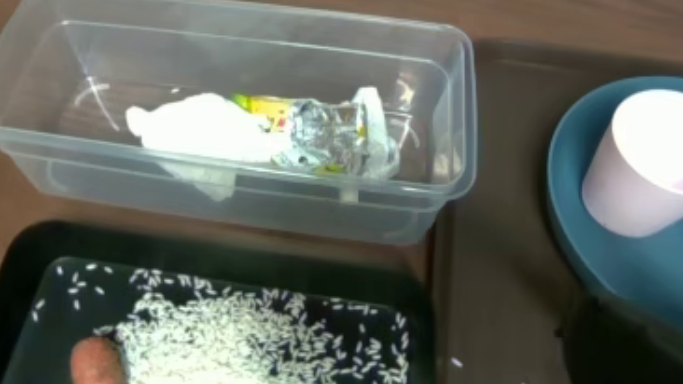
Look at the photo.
Please estimate how far the brown serving tray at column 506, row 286 lies ahead of the gripper tips along its pointing axis. I need it in m.
0.238 m
In 3D, how far are the fingertips from the pink cup (m)?
0.381 m
Give me the side offset to the brown serving tray, measured from the fingertips. I need it in m.
Right by 0.155 m
